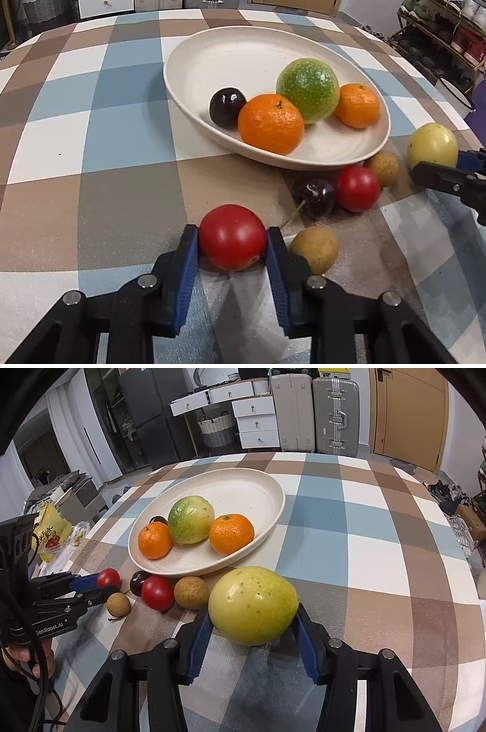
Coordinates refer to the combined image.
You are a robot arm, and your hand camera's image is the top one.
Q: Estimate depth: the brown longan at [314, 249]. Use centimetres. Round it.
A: 11 cm.
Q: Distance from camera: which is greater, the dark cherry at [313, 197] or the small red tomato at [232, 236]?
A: My answer is the dark cherry.
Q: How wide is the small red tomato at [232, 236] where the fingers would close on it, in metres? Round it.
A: Best guess: 0.03 m.
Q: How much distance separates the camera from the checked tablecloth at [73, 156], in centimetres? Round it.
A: The camera is 16 cm from the checked tablecloth at [73, 156].
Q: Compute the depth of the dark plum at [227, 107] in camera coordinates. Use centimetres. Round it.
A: 17 cm from the camera.
